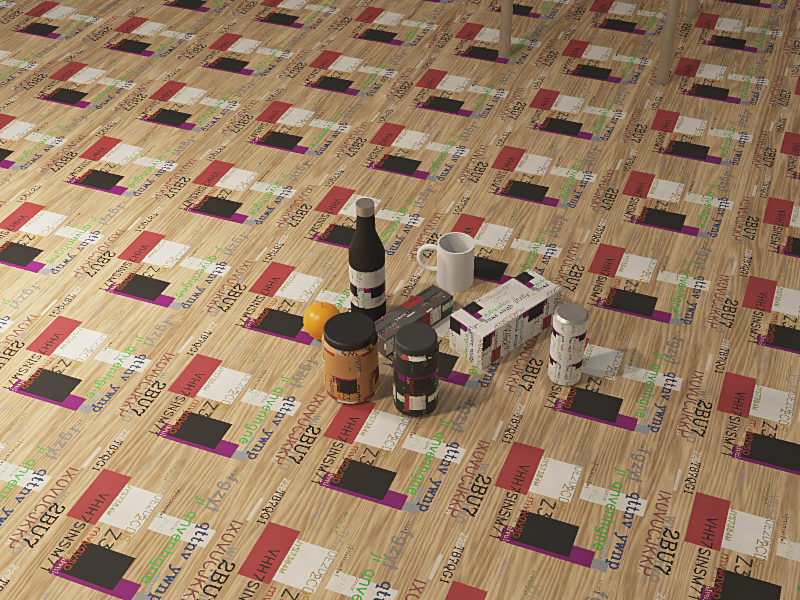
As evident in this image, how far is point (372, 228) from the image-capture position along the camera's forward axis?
1.751 m

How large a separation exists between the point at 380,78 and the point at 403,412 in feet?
3.647

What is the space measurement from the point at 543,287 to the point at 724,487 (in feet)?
1.460

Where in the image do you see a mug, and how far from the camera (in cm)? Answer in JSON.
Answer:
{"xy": [452, 261], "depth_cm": 188.6}

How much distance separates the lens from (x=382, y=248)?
5.844ft

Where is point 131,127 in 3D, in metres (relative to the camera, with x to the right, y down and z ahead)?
(-0.584, -0.375, 2.383)

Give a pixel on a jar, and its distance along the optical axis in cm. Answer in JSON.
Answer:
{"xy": [416, 369], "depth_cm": 161.7}

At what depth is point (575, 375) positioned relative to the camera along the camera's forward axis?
172.3 centimetres

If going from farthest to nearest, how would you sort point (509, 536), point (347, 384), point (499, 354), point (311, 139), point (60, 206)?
point (311, 139)
point (60, 206)
point (499, 354)
point (347, 384)
point (509, 536)

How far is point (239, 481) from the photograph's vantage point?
1586 millimetres

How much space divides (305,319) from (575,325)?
17.62 inches

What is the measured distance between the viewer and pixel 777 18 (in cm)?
279.1

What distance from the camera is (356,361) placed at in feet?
5.409

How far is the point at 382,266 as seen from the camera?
1793 millimetres

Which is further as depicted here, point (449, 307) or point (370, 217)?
point (449, 307)

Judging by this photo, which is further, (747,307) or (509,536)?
(747,307)

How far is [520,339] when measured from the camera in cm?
180.6

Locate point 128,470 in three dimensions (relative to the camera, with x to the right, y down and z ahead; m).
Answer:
(-0.398, 0.250, 1.604)

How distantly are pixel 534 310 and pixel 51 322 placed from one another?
2.687ft
